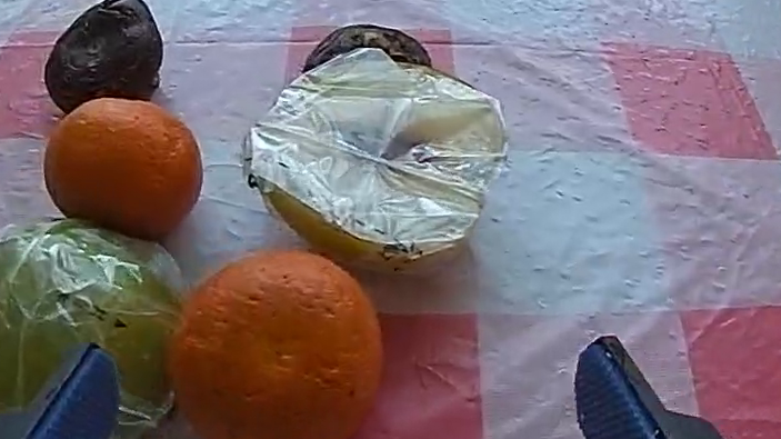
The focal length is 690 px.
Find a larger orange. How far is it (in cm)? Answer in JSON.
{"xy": [274, 360], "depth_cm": 12.2}
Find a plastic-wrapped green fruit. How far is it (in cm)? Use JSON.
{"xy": [46, 290], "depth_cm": 12.9}
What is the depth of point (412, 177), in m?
0.159
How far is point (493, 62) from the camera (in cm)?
22.7
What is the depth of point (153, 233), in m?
0.165
